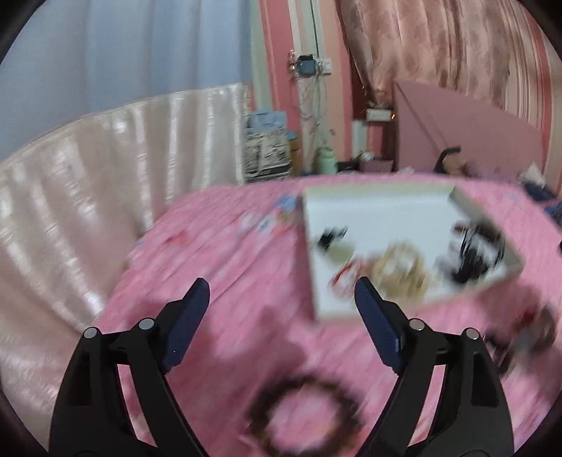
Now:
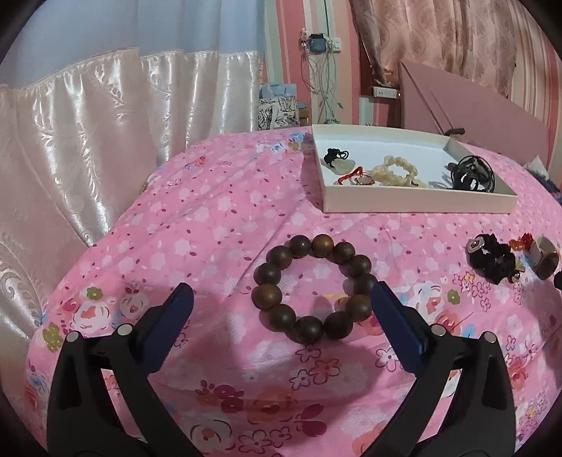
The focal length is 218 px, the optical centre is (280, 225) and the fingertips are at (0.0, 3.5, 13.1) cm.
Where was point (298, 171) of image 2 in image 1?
[288, 262]
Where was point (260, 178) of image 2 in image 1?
[245, 285]
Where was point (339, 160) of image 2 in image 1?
[336, 242]
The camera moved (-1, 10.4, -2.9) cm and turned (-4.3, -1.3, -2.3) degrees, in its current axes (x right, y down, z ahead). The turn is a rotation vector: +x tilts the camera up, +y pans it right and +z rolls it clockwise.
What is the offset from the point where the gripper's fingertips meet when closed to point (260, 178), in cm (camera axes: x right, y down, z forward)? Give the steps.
In image 1: (245, 285)
Lens distortion: small
Corrected for the turn = (245, 285) rotated by (4.3, 1.3, 2.3) degrees = (249, 266)
Disparity in y = 266 - 178 = 88 px
Pixels from centre = 266 - 225 = 41 px
Depth = (focal length * move down - pixels from centre * move ahead) / disparity = (218 * 10.4 - 41 * (-2.9)) / 88 = (2267.2 - (-118.9)) / 88 = 2386.1 / 88 = 27.1 cm
Right of the camera = (x - centre x) * depth / focal length = (260 - 280) * 27.1 / 218 = -2.5 cm
Down from the camera = (y - centre y) * depth / focal length = (178 - 225) * 27.1 / 218 = -5.8 cm
Offset = (right, down, depth) - fingertips = (-2.5, -5.8, 27.1) - (0.0, 3.5, 13.1) = (-2.5, -9.3, 14.0) cm
Between the fingers? no
